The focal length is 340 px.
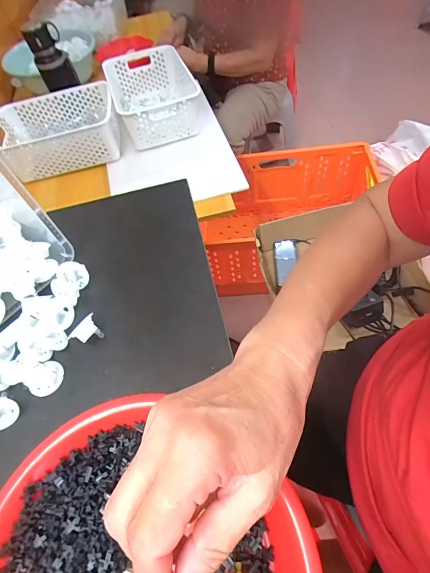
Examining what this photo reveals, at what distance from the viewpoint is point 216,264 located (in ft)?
3.595

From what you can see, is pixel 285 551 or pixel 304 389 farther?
pixel 285 551

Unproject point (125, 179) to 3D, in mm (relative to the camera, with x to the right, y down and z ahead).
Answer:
(-228, -273, 866)

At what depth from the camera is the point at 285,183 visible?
1310 millimetres

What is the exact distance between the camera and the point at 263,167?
4.099ft

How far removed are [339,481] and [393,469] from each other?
167mm

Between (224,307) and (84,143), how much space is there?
0.675 meters

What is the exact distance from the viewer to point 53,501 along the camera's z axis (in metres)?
0.256

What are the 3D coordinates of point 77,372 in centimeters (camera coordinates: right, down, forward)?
(-13.1, 8.1, 32.4)

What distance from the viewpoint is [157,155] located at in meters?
0.892

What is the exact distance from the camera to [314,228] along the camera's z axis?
82.5 centimetres

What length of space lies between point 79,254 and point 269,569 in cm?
34.6

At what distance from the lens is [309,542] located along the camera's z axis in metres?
0.221

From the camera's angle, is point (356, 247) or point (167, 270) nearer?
point (356, 247)

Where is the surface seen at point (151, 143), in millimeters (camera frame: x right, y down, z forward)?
(-169, -381, 903)

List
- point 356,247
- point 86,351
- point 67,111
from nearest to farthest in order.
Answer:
point 356,247, point 86,351, point 67,111

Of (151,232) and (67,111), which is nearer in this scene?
(151,232)

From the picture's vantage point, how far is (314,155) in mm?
1194

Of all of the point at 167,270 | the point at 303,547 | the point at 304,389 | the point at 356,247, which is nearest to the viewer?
the point at 304,389

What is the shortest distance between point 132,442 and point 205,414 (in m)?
0.145

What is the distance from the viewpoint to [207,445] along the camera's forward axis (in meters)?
0.147

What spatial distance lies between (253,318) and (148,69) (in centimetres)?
86.1

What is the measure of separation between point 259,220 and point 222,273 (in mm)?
457
